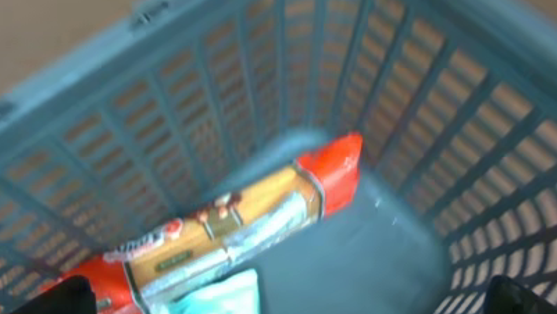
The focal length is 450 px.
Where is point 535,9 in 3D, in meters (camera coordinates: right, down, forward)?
(0.348, -0.200, 0.598)

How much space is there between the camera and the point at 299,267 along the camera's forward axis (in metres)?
0.452

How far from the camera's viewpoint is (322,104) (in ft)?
1.483

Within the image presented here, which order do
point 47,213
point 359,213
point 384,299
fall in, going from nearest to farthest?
point 47,213 → point 384,299 → point 359,213

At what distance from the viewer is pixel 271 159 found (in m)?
0.492

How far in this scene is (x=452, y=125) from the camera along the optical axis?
34.0 cm

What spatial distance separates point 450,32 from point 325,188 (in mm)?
185

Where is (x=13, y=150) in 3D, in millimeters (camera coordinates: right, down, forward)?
(-149, -4, 252)

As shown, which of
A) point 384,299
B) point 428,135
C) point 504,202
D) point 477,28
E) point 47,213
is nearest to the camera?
point 477,28

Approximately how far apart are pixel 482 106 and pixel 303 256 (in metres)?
0.232

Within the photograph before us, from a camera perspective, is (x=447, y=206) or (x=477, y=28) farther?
(x=447, y=206)

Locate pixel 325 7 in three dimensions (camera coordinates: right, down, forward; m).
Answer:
(0.036, -0.114, 0.341)

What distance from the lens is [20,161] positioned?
0.856 ft

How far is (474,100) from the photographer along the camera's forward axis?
30.8 centimetres

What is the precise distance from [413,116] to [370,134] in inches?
2.89

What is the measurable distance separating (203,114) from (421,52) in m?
0.174

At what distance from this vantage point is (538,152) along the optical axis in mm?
292

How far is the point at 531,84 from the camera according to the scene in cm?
26.3

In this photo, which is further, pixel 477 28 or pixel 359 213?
pixel 359 213

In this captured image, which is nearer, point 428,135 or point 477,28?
point 477,28

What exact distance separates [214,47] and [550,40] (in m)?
0.207

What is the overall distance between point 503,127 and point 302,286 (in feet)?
0.791

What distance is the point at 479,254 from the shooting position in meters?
0.386
